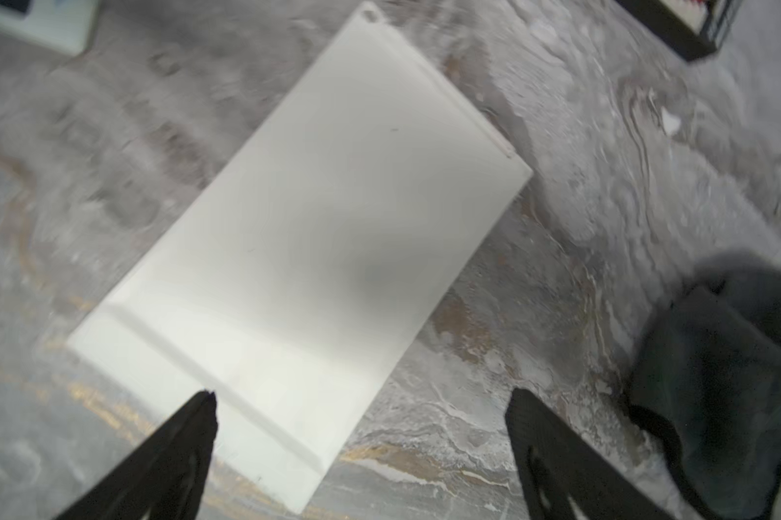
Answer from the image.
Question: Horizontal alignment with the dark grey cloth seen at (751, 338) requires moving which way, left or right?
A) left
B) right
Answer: B

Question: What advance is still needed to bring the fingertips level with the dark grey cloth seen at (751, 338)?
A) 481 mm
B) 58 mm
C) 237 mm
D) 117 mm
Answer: D

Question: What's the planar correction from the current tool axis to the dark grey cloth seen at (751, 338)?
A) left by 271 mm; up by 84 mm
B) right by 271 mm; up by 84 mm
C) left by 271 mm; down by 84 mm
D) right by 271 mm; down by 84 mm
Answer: D

